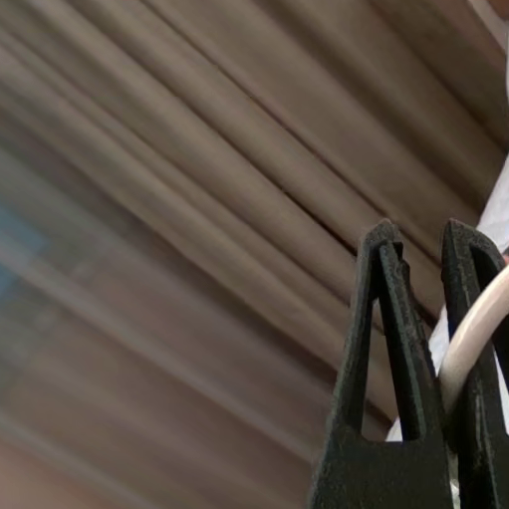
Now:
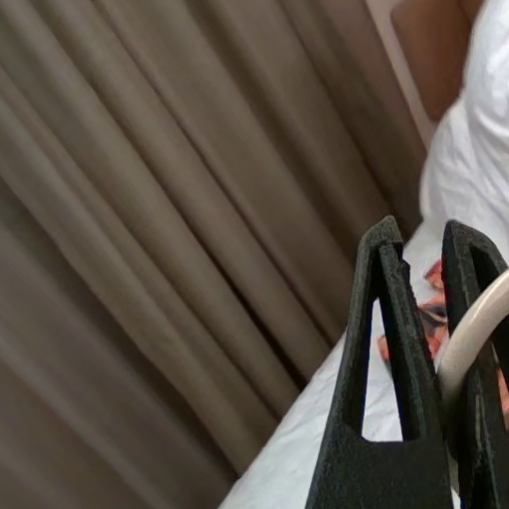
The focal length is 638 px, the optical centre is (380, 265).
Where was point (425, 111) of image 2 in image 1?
[495, 12]
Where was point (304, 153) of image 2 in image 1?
[381, 94]
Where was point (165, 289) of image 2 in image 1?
[281, 261]
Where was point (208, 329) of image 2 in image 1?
[331, 290]
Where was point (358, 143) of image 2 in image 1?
[433, 69]
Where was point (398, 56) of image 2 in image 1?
out of view
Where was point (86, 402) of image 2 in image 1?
[236, 383]
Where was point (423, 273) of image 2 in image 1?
out of view
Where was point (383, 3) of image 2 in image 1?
out of view
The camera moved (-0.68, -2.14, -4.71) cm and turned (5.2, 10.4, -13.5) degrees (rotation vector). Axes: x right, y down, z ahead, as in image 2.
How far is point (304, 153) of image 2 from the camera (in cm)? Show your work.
Match in image 1: (381, 94)
Lens distortion: small
Corrected for the turn = (381, 94) rotated by (-5.2, -10.4, 13.5) degrees = (299, 144)
Parallax in y = 144 - 153 = -9 px, too small to triangulate
Depth by eye ≈ 192.0 cm
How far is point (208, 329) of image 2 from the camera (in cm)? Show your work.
Match in image 1: (331, 290)
Lens distortion: small
Corrected for the turn = (331, 290) rotated by (-5.2, -10.4, 13.5) degrees = (200, 323)
Parallax in x = 200 - 208 = -8 px, too small to triangulate
Depth by eye ≈ 166.0 cm
